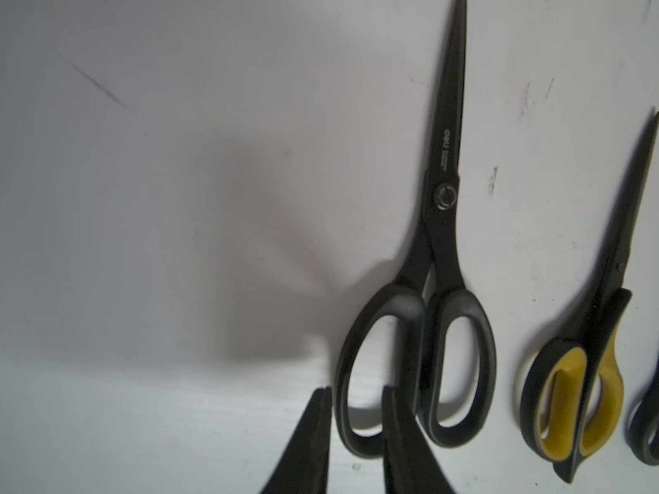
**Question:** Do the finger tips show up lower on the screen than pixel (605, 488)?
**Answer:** no

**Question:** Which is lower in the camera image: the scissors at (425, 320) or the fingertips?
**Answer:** the fingertips

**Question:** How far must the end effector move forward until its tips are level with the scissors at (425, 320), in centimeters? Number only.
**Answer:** 2.6

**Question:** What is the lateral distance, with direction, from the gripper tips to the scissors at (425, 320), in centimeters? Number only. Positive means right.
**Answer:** 2.7

